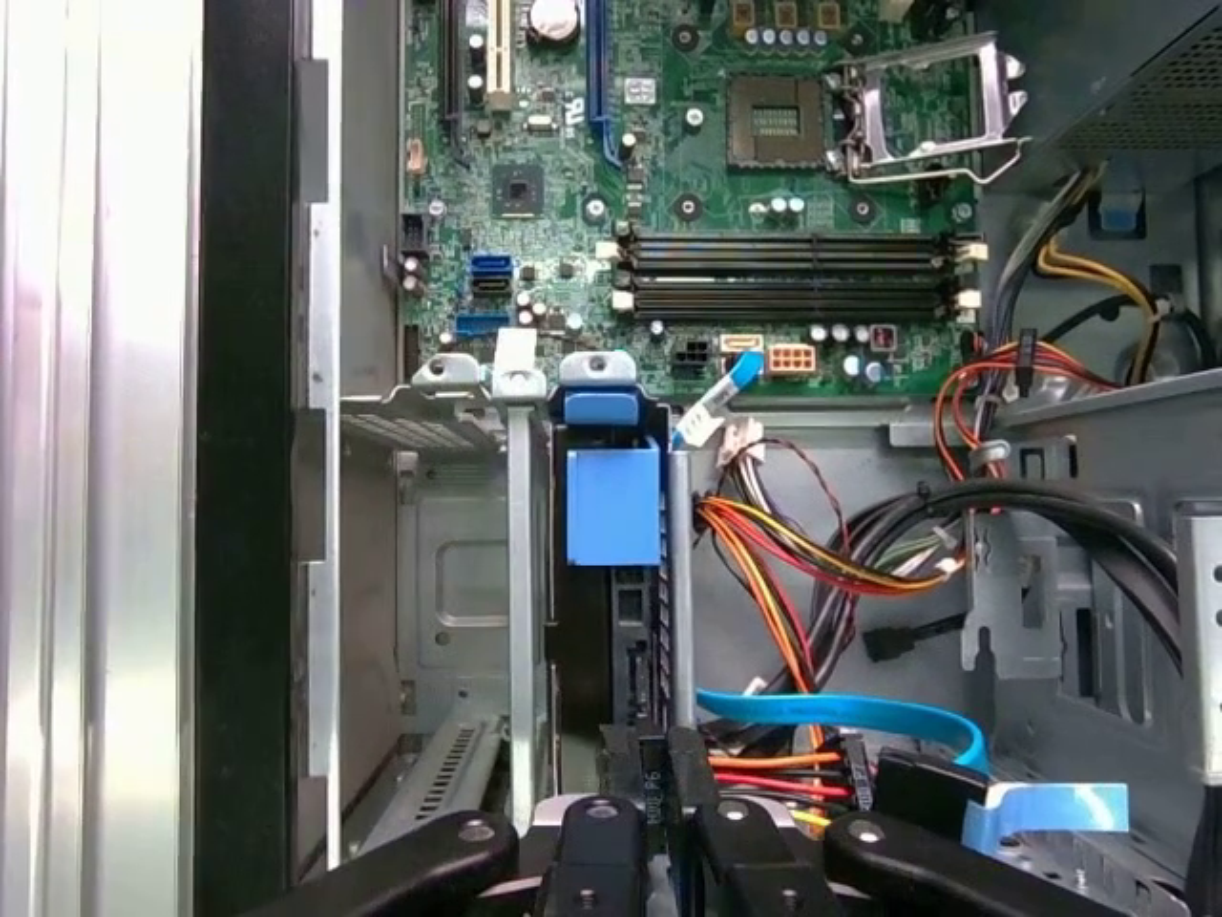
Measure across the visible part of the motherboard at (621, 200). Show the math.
Physical size: about 24.3 cm
Edges: (403, 200), (974, 200)
Size in pixels = 974 - 403 = 571 px
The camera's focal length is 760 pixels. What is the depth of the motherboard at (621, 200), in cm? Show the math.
Distance = focal length * physical size / size in pixels = 760 * 24.3 / 571 = 32.3 cm
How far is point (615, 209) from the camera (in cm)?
31.7
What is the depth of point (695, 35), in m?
0.321
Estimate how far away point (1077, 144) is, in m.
0.291
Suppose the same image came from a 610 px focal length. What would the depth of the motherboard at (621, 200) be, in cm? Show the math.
Distance = focal length * physical size / size in pixels = 610 * 24.3 / 571 = 26.0 cm
